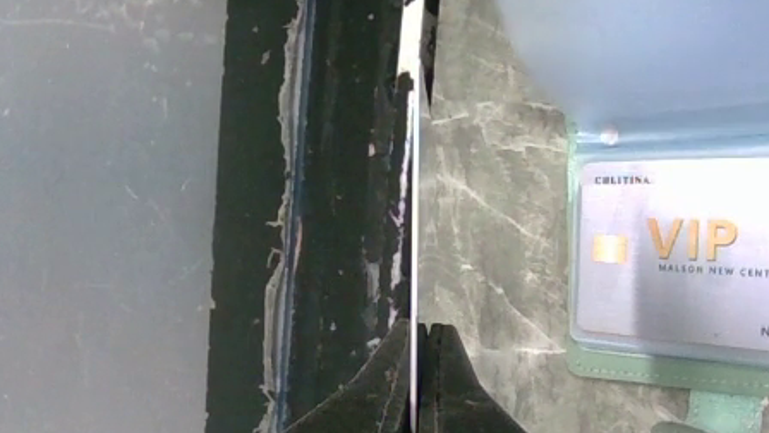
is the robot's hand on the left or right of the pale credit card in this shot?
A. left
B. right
A. left
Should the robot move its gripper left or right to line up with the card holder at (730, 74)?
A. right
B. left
A. right
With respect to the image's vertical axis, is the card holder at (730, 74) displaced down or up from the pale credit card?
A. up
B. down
A. up
